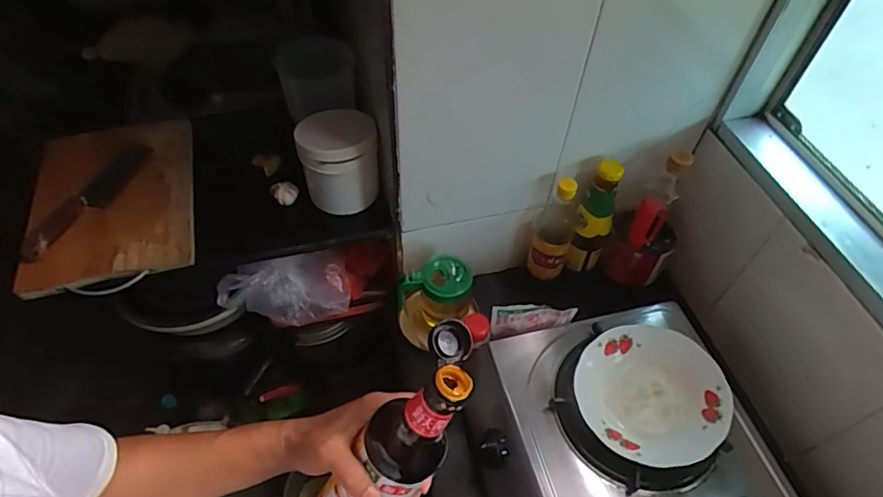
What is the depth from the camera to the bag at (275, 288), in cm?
98.9
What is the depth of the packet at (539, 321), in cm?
83.0
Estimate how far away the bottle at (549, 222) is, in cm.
92.6
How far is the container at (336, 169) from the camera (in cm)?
90.2
